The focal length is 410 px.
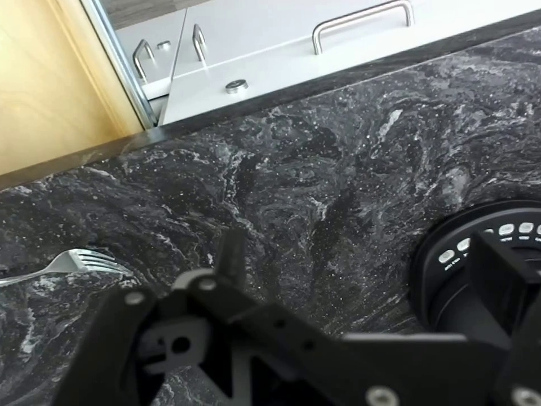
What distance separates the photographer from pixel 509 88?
14.15 inches

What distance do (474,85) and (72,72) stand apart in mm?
403

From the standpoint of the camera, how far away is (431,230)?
43.1cm

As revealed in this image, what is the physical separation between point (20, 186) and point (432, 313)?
0.405m

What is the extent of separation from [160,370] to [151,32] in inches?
33.47

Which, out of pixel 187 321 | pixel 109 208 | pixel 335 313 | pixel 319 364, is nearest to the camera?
pixel 319 364

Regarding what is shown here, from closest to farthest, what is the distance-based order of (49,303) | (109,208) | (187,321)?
(187,321) < (109,208) < (49,303)

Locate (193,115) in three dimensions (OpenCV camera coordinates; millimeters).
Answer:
(-69, -78, 372)

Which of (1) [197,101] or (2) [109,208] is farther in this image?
(1) [197,101]

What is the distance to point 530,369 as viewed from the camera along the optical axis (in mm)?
75

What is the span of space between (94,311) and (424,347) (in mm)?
407

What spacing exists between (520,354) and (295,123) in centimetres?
28.9

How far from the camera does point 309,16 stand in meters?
0.602

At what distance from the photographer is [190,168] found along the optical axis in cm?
35.7

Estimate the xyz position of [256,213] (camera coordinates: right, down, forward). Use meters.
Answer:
(-0.014, 0.010, 0.391)

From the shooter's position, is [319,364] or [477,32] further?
[477,32]

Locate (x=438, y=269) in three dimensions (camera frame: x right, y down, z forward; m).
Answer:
(0.171, 0.067, 0.416)

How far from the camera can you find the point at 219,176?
1.200 ft

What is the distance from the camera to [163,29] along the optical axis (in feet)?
2.781

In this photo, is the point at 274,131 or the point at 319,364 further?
the point at 274,131

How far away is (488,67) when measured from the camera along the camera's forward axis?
348 millimetres

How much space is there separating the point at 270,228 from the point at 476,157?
0.209 m

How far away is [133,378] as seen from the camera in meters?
0.083
